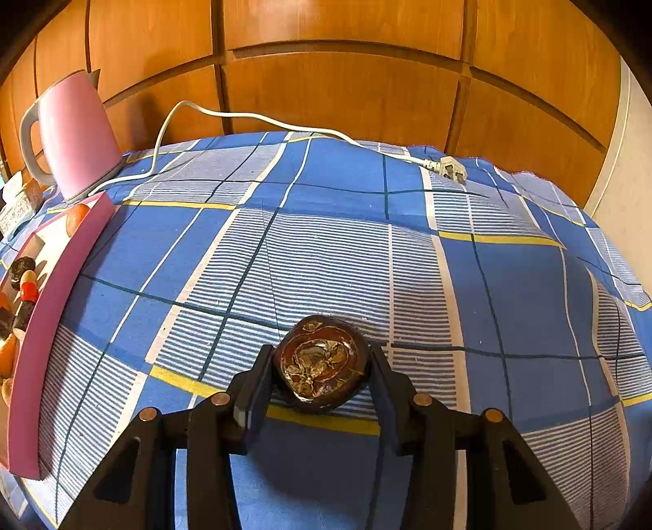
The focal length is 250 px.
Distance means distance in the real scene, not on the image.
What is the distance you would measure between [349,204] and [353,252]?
60mm

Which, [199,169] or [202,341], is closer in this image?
[202,341]

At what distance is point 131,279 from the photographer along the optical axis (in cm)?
15.4

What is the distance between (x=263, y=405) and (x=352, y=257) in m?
0.117

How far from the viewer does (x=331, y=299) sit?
0.148m

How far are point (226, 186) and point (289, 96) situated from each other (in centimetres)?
21.1

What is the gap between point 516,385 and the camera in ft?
0.347

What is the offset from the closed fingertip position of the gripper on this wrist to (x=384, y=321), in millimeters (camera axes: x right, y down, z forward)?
(35, -15, 9)

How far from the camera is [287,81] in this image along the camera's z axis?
0.291 metres

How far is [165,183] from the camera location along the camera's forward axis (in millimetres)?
247

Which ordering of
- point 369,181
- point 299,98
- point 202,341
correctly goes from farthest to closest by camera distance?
point 299,98 → point 369,181 → point 202,341

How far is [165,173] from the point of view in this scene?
0.271m

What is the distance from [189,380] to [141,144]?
543mm

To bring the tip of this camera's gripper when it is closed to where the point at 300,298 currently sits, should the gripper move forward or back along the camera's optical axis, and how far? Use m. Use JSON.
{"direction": "forward", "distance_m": 0.019}

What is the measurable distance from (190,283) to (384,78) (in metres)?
0.368

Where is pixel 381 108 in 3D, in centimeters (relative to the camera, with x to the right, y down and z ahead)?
(9.1, -26.6, 30.5)

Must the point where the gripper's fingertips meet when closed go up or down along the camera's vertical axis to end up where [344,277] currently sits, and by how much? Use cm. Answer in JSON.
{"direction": "up", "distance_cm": 4.1}

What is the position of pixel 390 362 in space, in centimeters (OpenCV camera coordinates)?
(3.5, 4.0, 12.1)

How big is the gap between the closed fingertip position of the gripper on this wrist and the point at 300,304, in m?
0.032

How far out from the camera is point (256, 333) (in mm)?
132

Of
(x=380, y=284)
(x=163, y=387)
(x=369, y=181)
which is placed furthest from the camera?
(x=369, y=181)

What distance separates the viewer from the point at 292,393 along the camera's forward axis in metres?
0.094

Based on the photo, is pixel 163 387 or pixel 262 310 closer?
pixel 163 387

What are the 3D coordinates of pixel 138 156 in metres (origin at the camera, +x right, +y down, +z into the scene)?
(-0.348, -0.243, 0.338)

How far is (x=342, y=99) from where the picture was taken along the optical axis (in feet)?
1.000

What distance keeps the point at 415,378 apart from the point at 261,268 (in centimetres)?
11.6

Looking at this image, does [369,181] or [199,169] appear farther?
[199,169]
